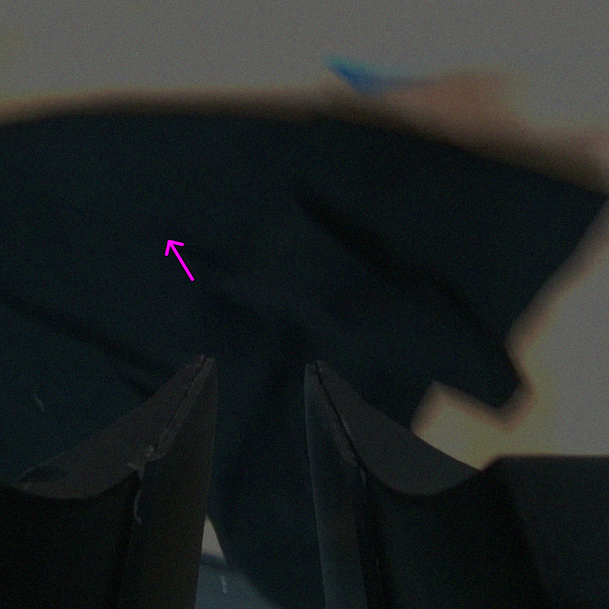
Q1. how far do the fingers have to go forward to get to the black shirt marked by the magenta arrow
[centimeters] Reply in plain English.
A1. 16.6 centimeters in the pointing direction.

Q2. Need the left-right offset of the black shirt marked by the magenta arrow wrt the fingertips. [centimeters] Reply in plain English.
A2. Estimate: 5.6 centimeters left.

